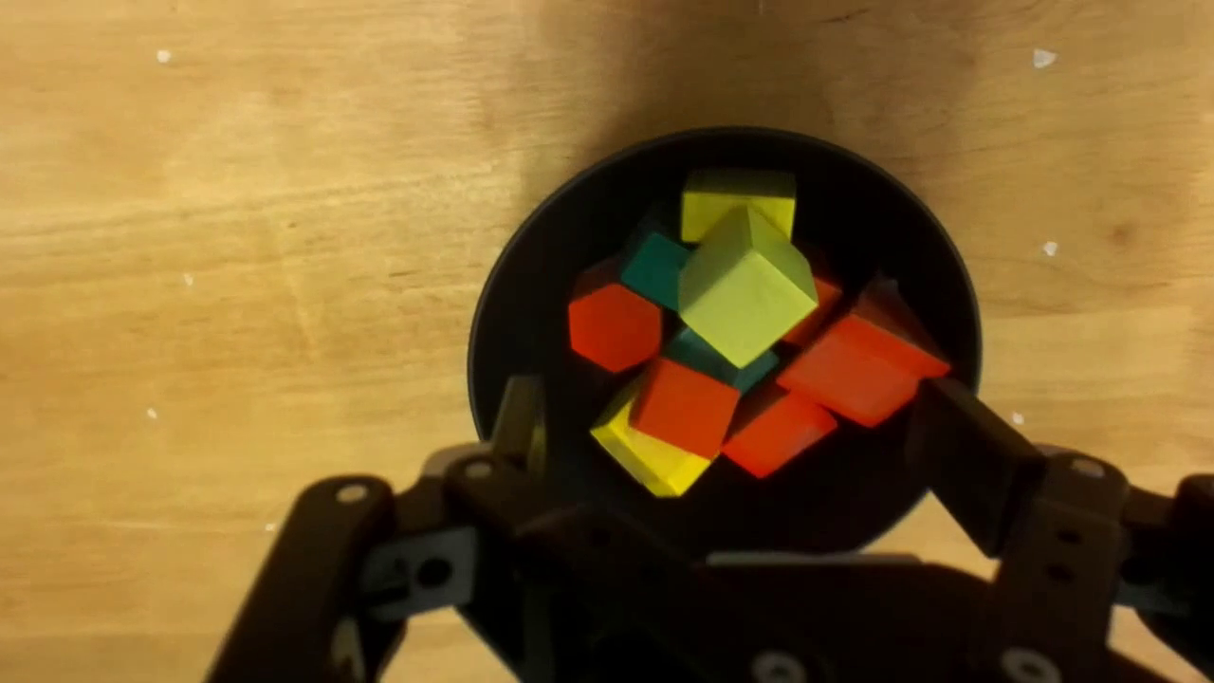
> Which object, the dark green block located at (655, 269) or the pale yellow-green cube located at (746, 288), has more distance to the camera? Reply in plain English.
The dark green block, I'd say.
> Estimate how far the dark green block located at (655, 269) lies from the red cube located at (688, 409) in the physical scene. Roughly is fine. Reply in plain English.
Somewhere around 0.05 metres.
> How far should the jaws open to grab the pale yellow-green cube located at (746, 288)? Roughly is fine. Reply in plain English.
I'd put it at 0.04 metres.
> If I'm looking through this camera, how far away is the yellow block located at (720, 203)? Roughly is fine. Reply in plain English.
0.23 metres.
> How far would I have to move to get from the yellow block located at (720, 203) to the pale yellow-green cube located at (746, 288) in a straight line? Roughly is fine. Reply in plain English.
Straight line: 0.04 metres.
